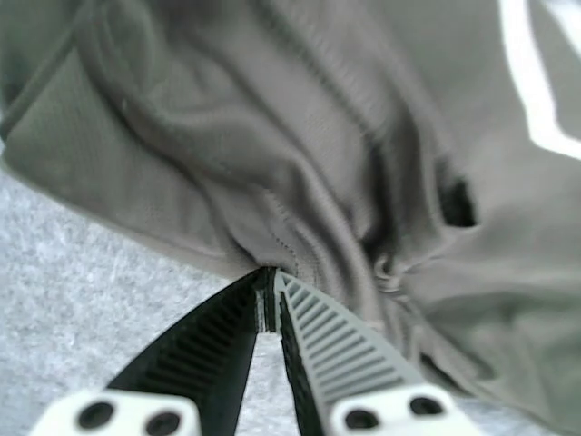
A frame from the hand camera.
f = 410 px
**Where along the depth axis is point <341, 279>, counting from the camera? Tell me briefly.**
The camera sees point <341, 279> at a depth of 0.14 m.

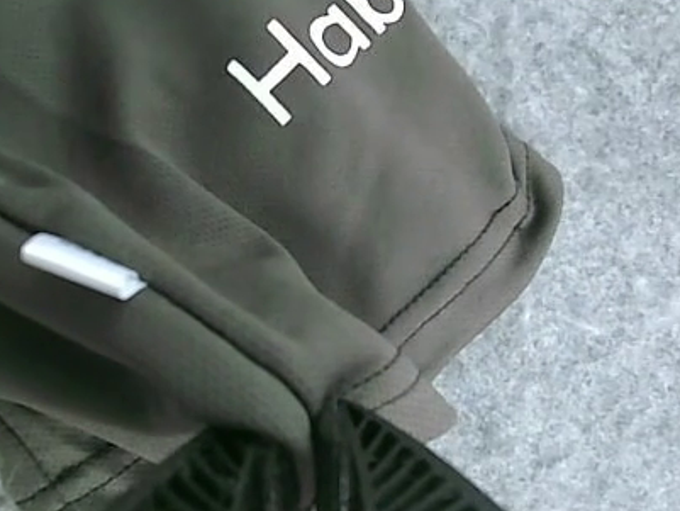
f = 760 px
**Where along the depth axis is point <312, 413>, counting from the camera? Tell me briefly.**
The camera sees point <312, 413> at a depth of 0.13 m.

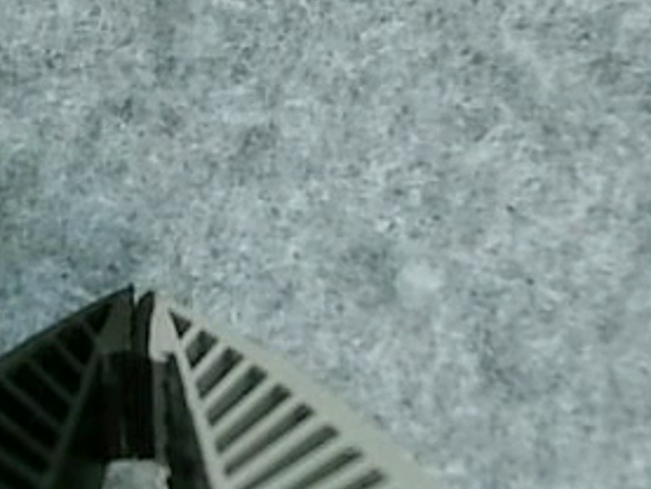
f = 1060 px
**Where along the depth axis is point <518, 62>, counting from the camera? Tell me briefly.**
The camera sees point <518, 62> at a depth of 0.14 m.

